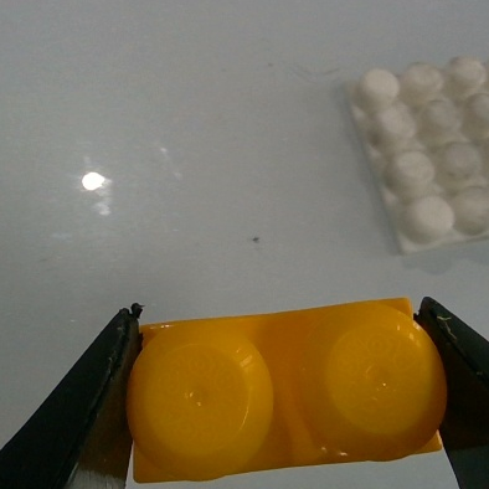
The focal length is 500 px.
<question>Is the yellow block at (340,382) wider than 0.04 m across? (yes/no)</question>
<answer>no</answer>
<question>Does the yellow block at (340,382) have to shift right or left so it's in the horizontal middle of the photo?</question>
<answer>left</answer>
